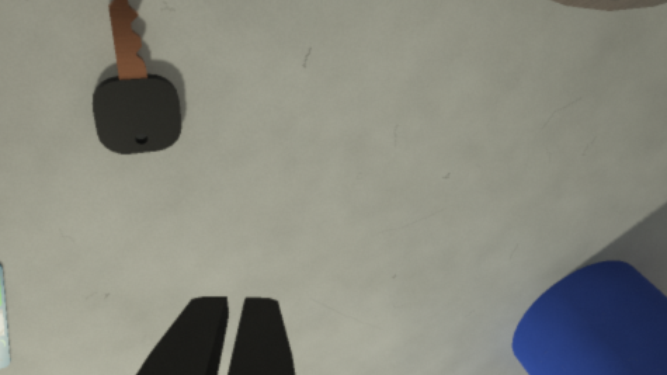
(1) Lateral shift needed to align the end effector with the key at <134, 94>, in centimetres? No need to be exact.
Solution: 4 to the left
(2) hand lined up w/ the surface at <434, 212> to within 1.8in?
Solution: No.
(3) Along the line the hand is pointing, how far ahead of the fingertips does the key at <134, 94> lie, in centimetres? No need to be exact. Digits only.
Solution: 7
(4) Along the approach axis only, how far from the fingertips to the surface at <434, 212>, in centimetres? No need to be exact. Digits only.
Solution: 12
